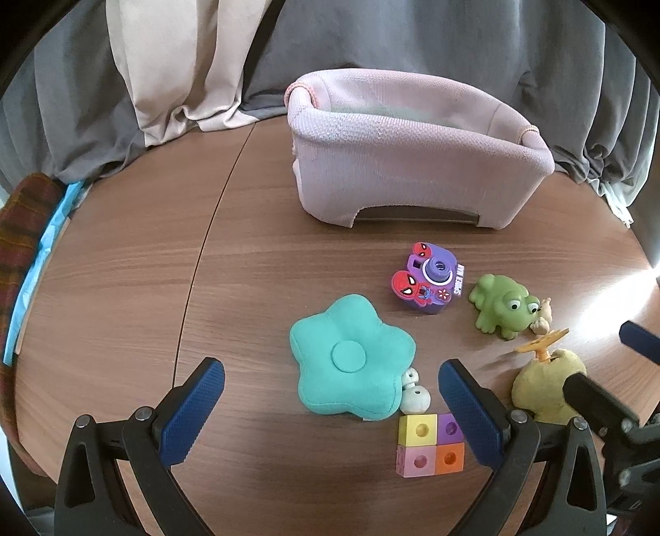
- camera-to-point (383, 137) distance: 0.12 meters
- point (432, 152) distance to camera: 0.13 meters
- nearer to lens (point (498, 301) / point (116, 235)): point (498, 301)
